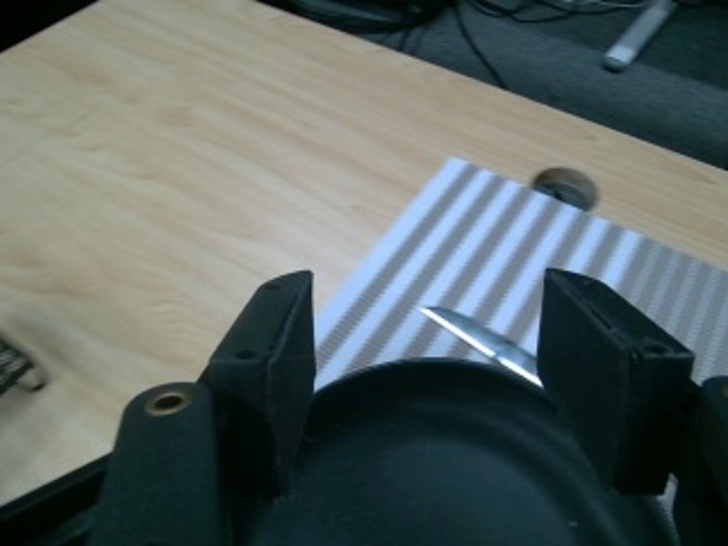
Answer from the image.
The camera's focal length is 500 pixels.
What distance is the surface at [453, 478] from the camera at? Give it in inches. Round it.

10 in

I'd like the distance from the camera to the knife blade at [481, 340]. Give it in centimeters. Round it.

30 cm

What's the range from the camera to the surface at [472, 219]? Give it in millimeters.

350 mm

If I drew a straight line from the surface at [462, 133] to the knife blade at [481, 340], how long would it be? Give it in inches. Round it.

7 in

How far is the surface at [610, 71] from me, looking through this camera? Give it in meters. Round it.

1.46 m

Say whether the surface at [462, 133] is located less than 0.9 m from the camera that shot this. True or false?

true

